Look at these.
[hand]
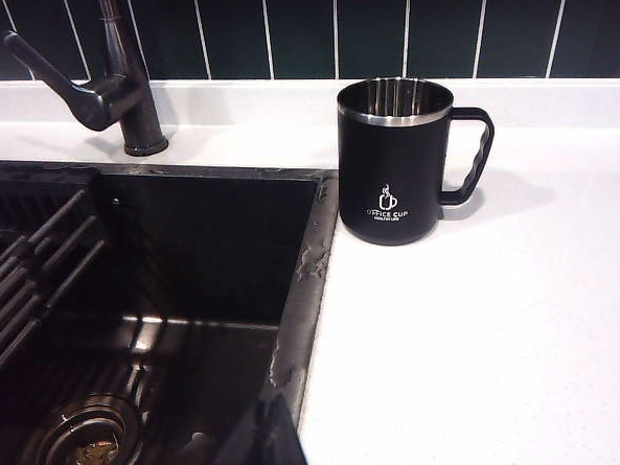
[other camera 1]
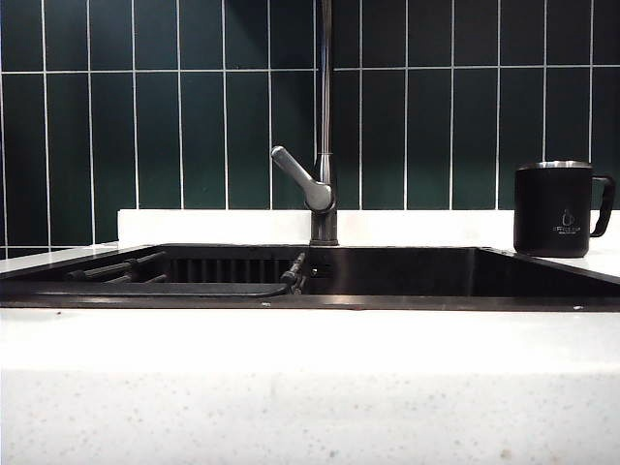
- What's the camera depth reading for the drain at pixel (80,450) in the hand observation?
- 0.495 metres
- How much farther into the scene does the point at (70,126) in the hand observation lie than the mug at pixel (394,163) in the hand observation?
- 0.284 metres
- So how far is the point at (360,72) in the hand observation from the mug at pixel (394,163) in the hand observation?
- 0.254 metres
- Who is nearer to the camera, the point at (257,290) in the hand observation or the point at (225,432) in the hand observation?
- The point at (225,432) in the hand observation
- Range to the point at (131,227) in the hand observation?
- 0.527 metres
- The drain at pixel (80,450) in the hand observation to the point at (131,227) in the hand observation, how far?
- 0.235 metres
